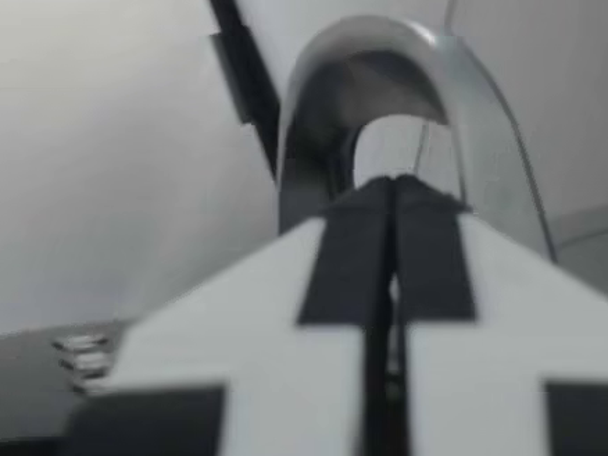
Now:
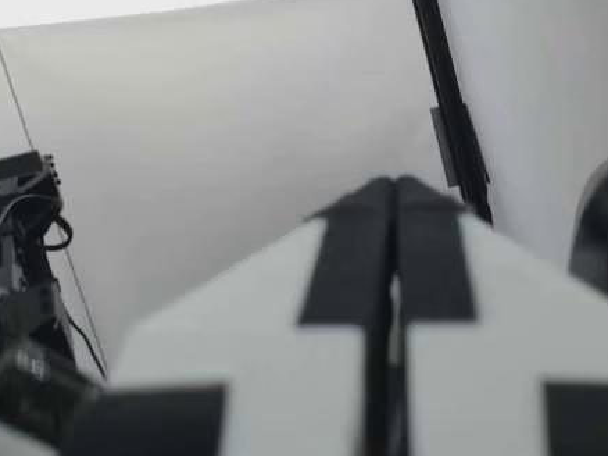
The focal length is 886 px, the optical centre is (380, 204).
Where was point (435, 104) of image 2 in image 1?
[215, 30]
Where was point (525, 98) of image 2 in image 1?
[305, 11]
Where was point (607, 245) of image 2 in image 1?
[329, 173]
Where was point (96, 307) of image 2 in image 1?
out of view
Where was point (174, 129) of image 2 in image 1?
out of view
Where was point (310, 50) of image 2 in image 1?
out of view
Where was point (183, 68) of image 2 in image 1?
out of view
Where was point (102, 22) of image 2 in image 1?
out of view
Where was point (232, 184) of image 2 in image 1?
out of view
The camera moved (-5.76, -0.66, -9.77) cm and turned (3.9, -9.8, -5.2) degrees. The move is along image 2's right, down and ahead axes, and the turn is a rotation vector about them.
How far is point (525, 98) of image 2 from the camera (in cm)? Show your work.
Match in image 1: (305, 11)
Lens distortion: small
Corrected for the turn = (305, 11) rotated by (-3.9, 9.8, 5.2) degrees = (472, 74)
Parallax in x = 472 − 525 = -53 px
Pixels from centre = 472 − 380 = 92 px
Depth = (focal length × move right − pixels from centre × move ahead) / parallax = (886 × (-5.76) − 92 × (-9.77)) / (-53) = (-5103.36 − (-898.84)) / (-53) = -4204.52 / (-53) = 79.3 cm
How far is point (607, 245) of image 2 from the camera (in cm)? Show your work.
Match in image 1: (329, 173)
Lens distortion: small
Corrected for the turn = (329, 173) rotated by (-3.9, 9.8, 5.2) degrees = (481, 236)
Parallax in x = 481 − 607 = -126 px
Pixels from centre = 481 − 380 = 101 px
Depth = (focal length × move right − pixels from centre × move ahead) / parallax = (886 × (-5.76) − 101 × (-9.77)) / (-126) = (-5103.36 − (-986.77)) / (-126) = -4116.59 / (-126) = 32.7 cm
